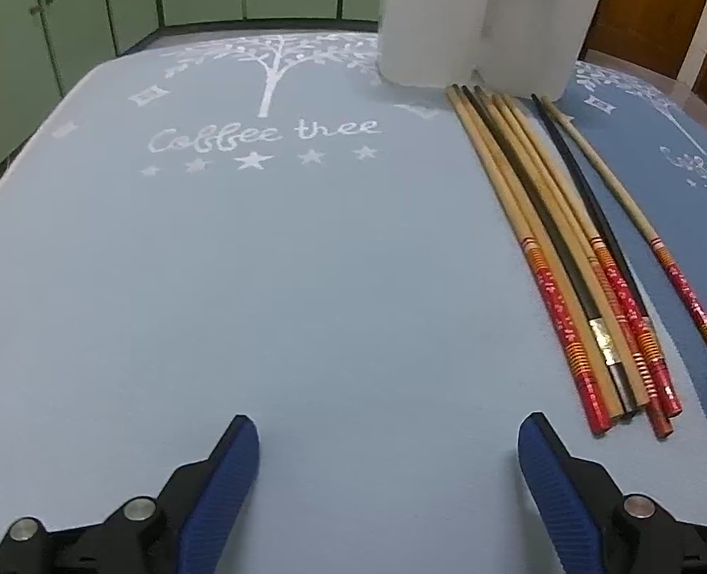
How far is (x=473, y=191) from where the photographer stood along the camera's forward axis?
7.99 inches

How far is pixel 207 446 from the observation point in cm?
12.1

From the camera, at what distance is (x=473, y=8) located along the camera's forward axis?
9.10 inches

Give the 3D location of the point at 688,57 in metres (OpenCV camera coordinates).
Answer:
(2.120, -1.538, 1.932)

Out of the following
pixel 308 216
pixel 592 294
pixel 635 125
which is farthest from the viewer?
pixel 635 125

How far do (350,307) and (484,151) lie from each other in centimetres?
12.4

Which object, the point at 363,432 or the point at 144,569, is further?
the point at 363,432

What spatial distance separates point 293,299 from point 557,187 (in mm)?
144

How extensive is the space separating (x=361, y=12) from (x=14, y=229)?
6.656 feet

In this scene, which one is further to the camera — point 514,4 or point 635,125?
point 635,125

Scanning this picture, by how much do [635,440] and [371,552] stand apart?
0.097 m

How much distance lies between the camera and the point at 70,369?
134 millimetres

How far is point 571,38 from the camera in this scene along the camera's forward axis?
241 millimetres

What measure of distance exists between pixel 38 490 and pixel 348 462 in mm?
105

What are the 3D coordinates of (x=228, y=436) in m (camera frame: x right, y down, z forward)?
(-0.033, 0.038, 0.105)

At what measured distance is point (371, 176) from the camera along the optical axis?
206mm

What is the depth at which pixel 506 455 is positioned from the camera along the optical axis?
0.121 metres

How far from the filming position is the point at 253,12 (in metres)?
1.792

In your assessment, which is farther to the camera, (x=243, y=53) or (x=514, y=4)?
(x=243, y=53)

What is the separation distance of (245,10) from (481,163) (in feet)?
6.933

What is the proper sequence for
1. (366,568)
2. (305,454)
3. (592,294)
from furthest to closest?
(592,294) > (305,454) > (366,568)

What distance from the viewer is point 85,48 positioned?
1303 millimetres

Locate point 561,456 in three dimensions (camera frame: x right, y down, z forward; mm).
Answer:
(48, 39, 89)
